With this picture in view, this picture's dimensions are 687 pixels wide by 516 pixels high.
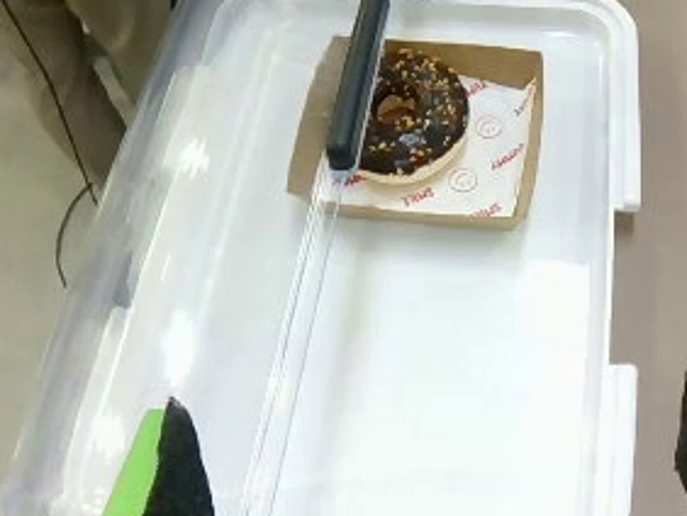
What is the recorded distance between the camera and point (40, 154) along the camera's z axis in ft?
5.775

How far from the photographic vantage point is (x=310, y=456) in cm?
47.7

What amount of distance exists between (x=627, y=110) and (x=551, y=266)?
116 millimetres

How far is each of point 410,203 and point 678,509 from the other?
0.237 metres

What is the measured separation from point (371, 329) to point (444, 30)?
0.221 metres

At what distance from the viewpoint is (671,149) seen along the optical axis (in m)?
0.544

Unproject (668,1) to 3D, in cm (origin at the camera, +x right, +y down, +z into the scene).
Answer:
(24.2, -18.7, 60.5)

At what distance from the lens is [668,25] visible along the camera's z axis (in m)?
0.594

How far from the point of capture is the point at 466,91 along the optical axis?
1.839ft

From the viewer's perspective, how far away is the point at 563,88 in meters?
0.565

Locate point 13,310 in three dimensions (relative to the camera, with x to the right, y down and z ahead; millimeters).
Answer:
(-619, 108, 1587)

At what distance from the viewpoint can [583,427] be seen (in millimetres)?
458

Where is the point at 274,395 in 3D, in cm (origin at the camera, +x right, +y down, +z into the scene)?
(-3.8, 7.6, 48.1)

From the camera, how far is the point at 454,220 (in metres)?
0.508

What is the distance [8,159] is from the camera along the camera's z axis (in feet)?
5.781

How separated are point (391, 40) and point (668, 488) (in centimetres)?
33.2

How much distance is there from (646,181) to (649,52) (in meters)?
0.110
